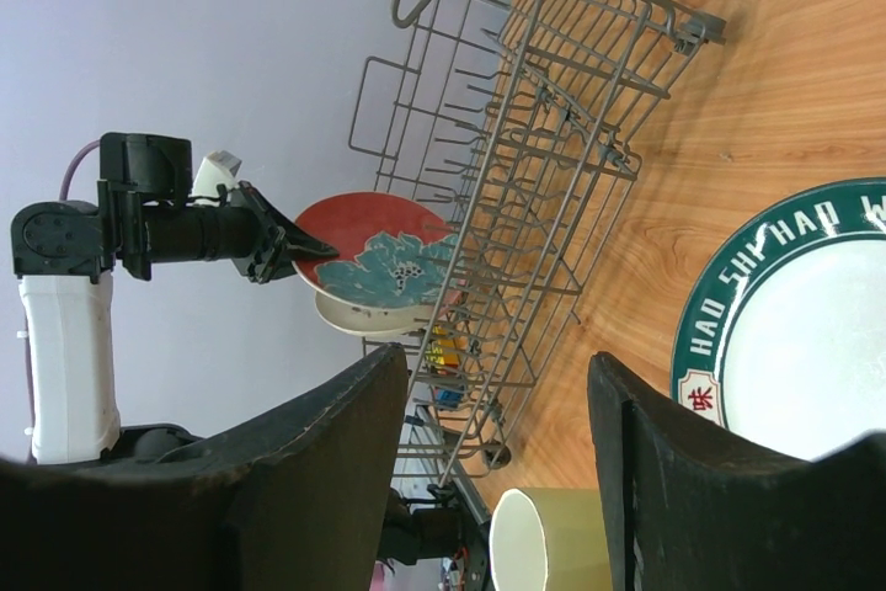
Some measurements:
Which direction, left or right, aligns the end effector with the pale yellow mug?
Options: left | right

right

